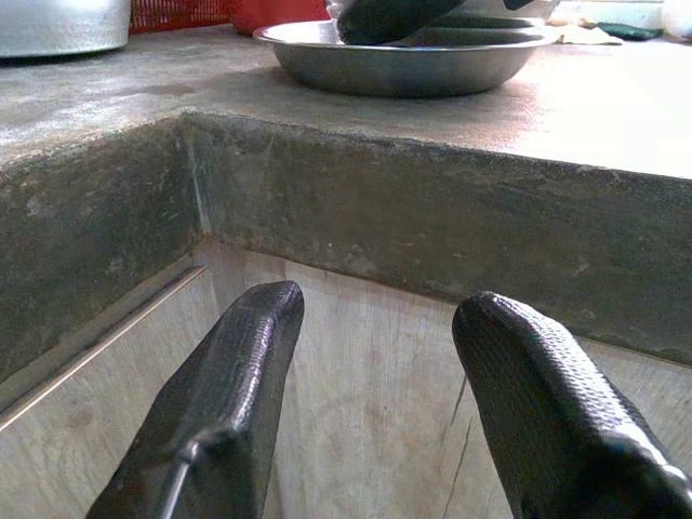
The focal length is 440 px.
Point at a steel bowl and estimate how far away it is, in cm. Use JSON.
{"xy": [438, 62], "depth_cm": 22.6}
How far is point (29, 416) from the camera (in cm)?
18.7
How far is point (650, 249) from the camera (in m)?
0.164
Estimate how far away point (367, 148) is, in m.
0.191
